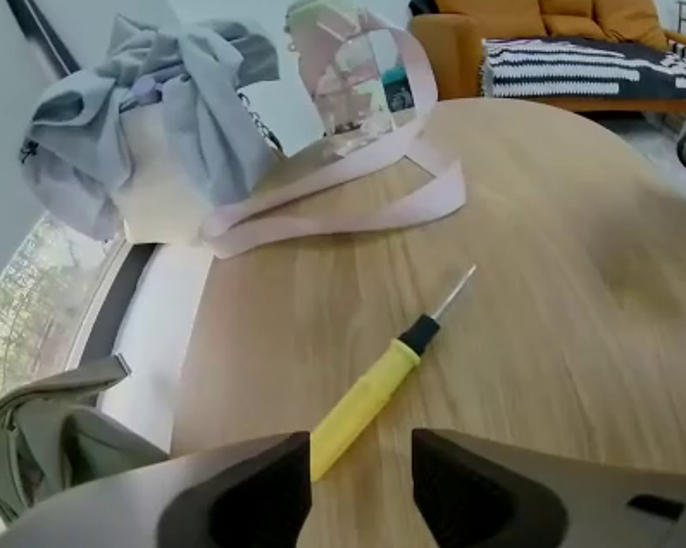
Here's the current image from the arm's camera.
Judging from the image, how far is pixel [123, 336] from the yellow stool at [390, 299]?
Not in this picture
Find the screwdriver and give the pixel.
[367, 404]
